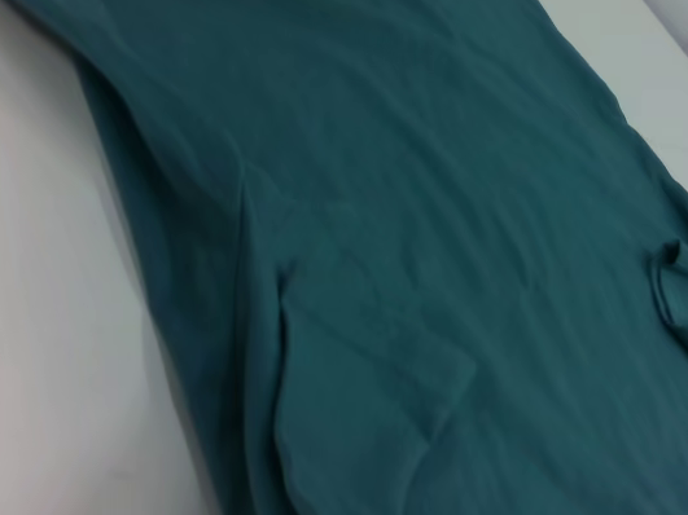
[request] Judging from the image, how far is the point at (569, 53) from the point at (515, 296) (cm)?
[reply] Roughly 34.2 centimetres in a straight line.
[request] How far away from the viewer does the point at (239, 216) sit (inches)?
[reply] Looks like 10.9 inches.
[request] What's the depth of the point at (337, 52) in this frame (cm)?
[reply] 44.1 centimetres, roughly.
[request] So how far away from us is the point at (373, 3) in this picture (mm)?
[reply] Approximately 504 millimetres.
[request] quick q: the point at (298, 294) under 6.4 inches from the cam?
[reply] No.
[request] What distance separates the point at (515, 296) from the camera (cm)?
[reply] The point at (515, 296) sits about 38.2 centimetres away.
